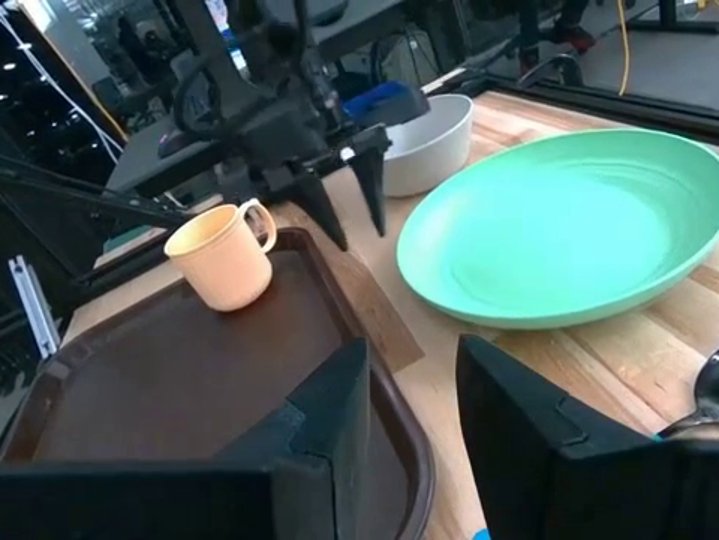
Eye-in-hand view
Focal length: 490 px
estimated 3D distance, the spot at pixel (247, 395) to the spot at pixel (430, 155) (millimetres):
314
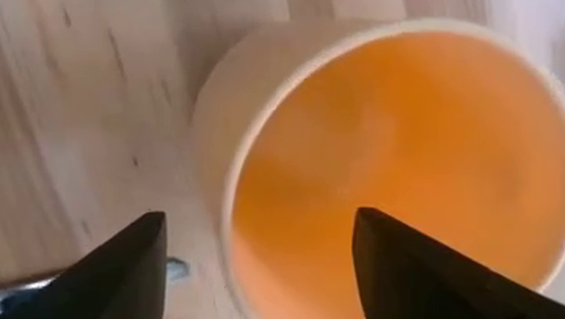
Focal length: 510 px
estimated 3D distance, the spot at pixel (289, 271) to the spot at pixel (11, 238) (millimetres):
106
